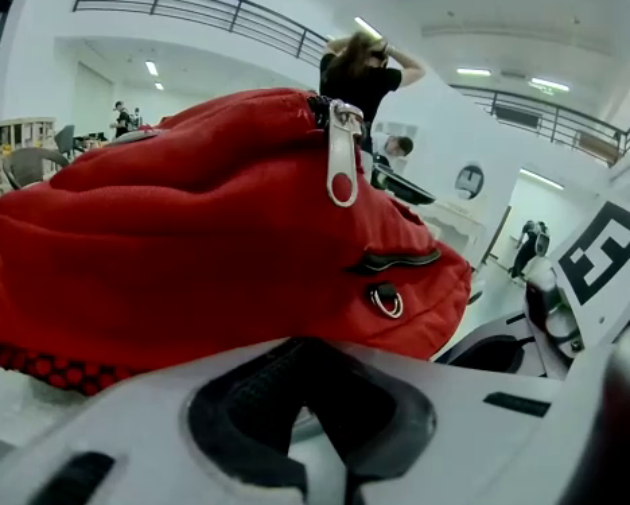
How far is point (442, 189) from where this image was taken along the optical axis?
2.956 m

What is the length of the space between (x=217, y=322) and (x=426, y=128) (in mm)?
4075

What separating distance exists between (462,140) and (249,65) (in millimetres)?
4096

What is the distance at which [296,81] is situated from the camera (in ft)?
11.492

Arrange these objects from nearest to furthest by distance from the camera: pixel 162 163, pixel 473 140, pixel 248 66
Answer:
pixel 162 163, pixel 473 140, pixel 248 66

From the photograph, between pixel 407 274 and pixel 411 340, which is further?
pixel 407 274

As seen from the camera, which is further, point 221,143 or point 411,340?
point 411,340

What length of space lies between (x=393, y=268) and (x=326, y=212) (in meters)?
0.110

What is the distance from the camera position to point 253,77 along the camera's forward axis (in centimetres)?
347.9

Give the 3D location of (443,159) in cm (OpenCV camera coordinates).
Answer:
(213.6, -149.3, 286.6)

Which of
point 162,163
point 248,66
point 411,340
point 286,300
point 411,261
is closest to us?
point 162,163

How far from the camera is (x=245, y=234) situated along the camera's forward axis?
7.3cm

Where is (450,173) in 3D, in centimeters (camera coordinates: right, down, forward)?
(220.6, -125.0, 283.7)

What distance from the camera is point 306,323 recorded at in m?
0.109

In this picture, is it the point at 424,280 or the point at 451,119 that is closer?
the point at 424,280

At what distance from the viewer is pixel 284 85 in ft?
12.507

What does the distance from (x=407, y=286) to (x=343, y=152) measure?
0.133 metres

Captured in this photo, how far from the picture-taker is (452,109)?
2586 mm

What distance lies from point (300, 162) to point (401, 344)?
0.402ft

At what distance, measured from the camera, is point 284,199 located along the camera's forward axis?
0.200 feet

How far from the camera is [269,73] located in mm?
3242

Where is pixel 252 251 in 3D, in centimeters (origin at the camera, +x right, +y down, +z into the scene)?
(-2.5, 0.0, 7.8)

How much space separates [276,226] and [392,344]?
4.04 inches
